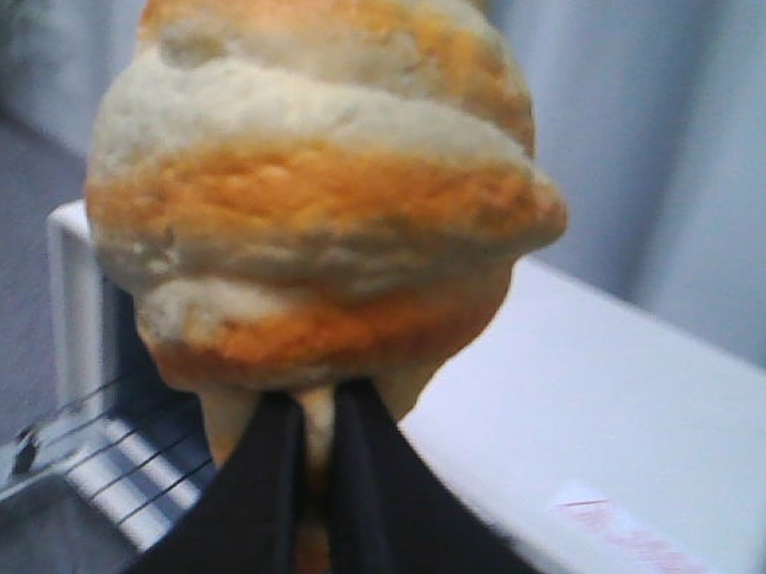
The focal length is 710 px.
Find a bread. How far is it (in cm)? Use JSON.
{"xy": [316, 193], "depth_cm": 9.6}
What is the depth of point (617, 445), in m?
0.307
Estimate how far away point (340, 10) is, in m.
0.104
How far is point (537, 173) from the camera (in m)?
0.119
